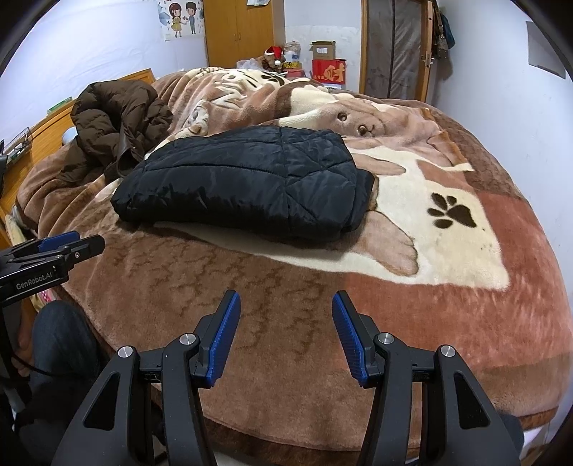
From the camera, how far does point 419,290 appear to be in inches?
10.63

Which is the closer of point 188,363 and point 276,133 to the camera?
point 188,363

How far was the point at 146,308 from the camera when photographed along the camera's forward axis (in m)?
0.26

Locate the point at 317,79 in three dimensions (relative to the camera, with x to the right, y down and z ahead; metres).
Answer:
(0.386, -1.897, 2.066)

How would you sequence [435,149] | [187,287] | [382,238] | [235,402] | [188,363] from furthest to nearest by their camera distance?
1. [435,149]
2. [382,238]
3. [187,287]
4. [235,402]
5. [188,363]

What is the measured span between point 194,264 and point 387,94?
318.6 cm

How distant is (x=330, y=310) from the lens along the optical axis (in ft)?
0.85

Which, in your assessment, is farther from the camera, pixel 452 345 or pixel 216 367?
pixel 452 345

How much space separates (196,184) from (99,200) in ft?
1.48

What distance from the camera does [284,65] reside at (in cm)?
187.3

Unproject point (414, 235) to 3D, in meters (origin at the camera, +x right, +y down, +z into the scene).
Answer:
(0.227, -0.009, 0.341)

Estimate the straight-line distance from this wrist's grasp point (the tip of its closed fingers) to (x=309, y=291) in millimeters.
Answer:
157

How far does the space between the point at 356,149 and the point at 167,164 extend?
0.47m

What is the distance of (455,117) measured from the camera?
143.0 centimetres

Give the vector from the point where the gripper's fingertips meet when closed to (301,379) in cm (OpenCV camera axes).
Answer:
(1.6, 10.9, 7.0)

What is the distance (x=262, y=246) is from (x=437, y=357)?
30.2cm

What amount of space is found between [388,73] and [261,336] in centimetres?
322.5

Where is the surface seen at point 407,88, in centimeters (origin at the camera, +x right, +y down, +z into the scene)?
(164.9, -204.4, 210.2)

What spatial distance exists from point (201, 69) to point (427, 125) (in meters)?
0.99

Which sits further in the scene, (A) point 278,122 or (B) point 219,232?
(A) point 278,122

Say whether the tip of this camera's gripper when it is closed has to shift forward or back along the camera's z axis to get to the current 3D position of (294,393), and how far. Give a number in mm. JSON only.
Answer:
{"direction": "forward", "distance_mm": 59}

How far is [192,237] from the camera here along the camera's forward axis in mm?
362

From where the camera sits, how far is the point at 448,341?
202 millimetres

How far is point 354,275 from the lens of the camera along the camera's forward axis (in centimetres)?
29.5

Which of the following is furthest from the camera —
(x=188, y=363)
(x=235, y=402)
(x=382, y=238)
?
(x=382, y=238)

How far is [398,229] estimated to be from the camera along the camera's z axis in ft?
1.16

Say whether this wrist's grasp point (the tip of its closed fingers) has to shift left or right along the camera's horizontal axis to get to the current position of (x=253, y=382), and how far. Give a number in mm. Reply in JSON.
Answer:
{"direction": "left", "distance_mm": 35}
